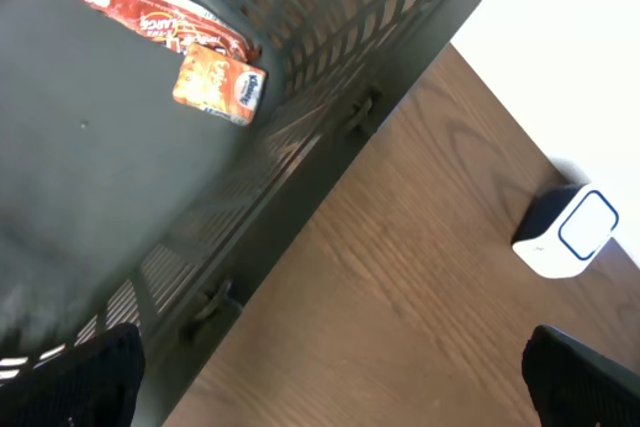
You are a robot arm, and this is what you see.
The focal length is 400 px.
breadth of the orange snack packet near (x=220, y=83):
7.3cm
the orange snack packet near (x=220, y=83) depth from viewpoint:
36.5cm
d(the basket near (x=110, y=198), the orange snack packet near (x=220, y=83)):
14.1cm
